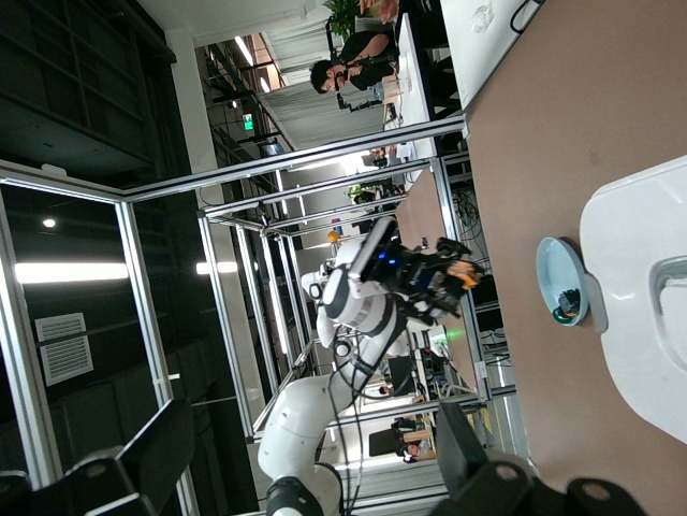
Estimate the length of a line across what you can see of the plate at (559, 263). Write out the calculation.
Real size ≈ 17.7 cm
Edge pixels: (556, 238), (567, 325)
Apparent size = sqrt((567 - 556)^2 + (325 - 238)^2) = 88 px
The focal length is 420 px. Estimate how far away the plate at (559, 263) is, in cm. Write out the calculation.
Distance = focal length * real size / apparent size = 420 * 17.7 / 88 = 84.5 cm
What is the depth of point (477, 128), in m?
1.23
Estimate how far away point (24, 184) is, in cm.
101.9
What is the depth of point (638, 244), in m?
0.36
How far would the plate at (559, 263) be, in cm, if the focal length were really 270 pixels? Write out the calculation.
Distance = focal length * real size / apparent size = 270 * 17.7 / 88 = 54.3 cm
